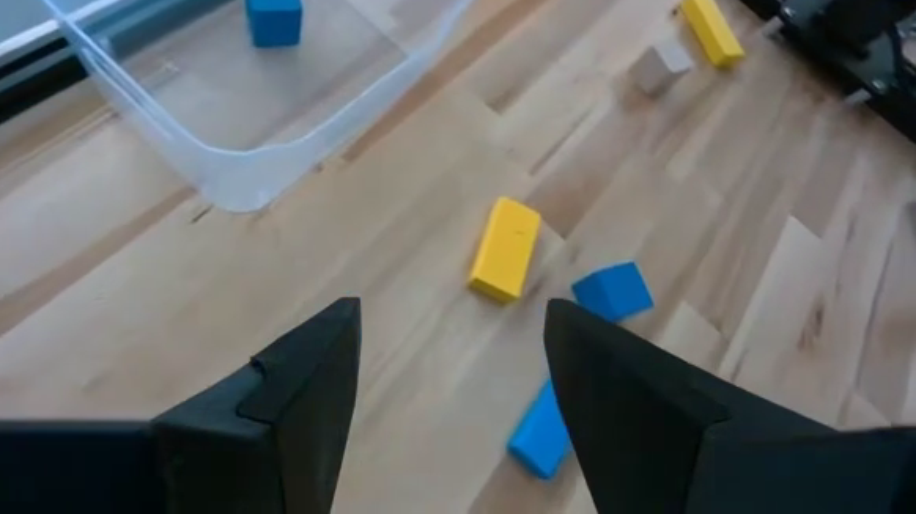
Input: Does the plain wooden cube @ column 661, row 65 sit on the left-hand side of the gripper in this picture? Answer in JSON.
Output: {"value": false}
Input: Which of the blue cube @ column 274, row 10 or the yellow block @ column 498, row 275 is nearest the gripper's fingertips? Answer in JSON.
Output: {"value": "yellow block"}
